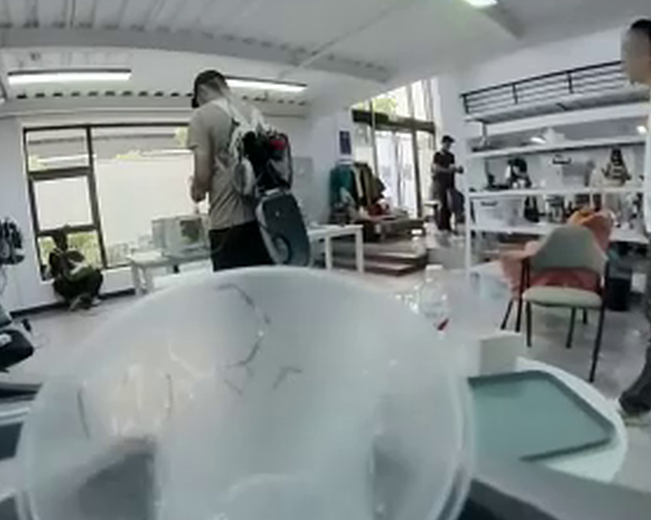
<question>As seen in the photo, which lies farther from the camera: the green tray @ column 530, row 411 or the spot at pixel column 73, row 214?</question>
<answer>spot at pixel column 73, row 214</answer>
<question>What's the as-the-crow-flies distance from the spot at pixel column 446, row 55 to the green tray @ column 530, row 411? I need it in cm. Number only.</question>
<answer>482.2</answer>
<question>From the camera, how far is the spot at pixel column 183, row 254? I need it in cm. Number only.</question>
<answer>228.8</answer>
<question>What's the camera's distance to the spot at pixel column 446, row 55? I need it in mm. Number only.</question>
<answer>4210</answer>
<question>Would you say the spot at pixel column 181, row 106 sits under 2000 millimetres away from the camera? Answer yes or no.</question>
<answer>no</answer>
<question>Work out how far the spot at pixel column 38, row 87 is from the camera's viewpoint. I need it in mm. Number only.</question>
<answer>3237</answer>
